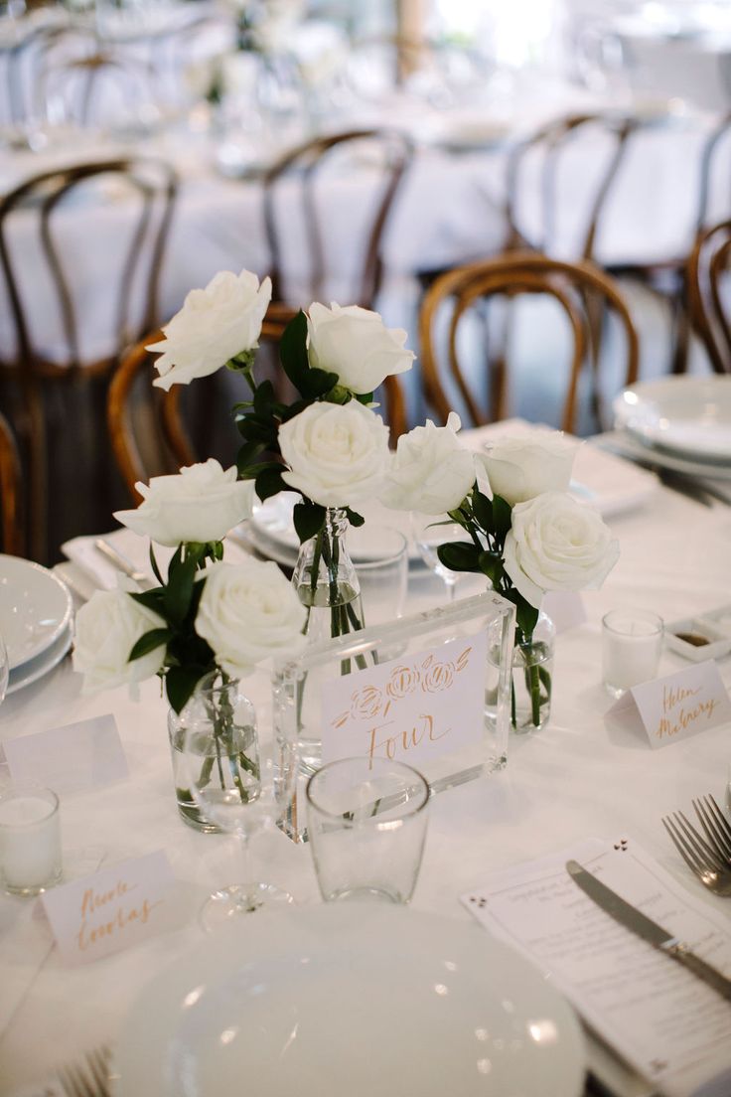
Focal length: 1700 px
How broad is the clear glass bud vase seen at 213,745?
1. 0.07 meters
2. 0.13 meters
1
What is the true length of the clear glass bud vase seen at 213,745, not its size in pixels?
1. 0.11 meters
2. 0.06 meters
1
